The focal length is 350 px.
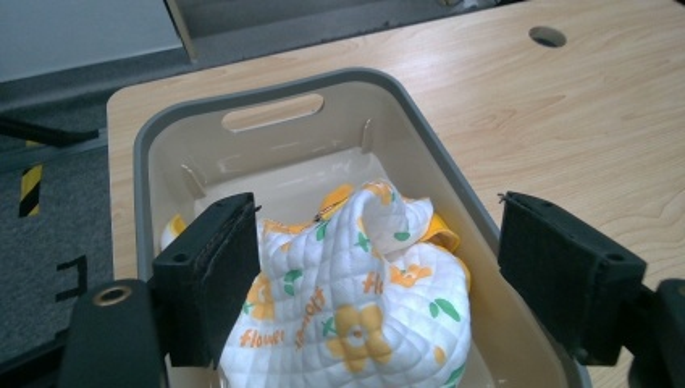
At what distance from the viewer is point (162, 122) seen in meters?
0.246

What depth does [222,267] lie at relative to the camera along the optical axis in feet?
0.245

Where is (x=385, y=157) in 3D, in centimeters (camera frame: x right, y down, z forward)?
(3.9, -3.3, 32.1)

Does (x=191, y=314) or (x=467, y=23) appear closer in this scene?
(x=191, y=314)

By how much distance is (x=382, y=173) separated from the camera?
1.081ft

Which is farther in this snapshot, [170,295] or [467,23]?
[467,23]

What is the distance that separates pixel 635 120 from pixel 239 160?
16.61 inches

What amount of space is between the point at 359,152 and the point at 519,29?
1.043 feet

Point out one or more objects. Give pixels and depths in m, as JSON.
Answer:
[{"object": "crumpled white quilted cloth", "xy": [356, 316], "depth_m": 0.140}, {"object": "grey plastic bin", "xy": [416, 115], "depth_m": 0.253}]

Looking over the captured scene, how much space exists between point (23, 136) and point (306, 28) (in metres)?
1.030

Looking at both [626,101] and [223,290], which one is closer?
[223,290]

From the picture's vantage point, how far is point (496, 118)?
1.239 ft

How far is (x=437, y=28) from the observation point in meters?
0.469

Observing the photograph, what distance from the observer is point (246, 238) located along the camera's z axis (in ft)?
0.294

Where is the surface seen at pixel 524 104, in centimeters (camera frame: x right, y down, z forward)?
(20.3, -10.1, 39.1)

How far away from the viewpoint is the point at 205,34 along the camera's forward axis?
1.408 m

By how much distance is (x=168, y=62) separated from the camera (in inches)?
50.61

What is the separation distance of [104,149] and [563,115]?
47.40 inches
